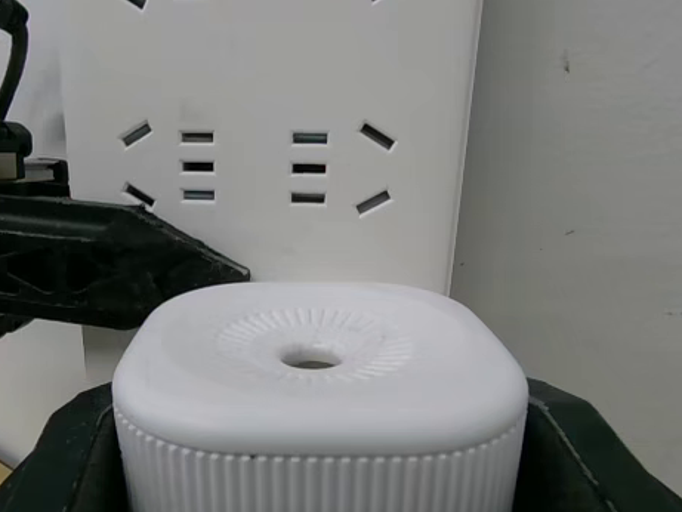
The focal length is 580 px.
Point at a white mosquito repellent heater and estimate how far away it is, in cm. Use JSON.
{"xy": [315, 422], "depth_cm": 6.4}
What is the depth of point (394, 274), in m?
0.12
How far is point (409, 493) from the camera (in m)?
0.06
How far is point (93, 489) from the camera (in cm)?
7.0
